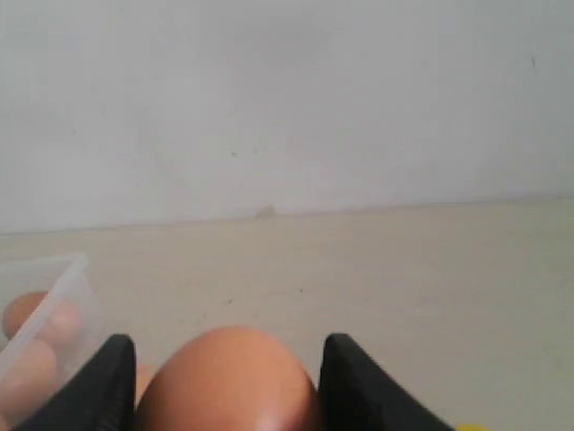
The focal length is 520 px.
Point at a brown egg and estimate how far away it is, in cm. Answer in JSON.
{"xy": [228, 429], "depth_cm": 9.3}
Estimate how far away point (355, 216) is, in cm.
43.3
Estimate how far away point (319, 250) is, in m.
0.405
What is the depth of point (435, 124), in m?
0.379
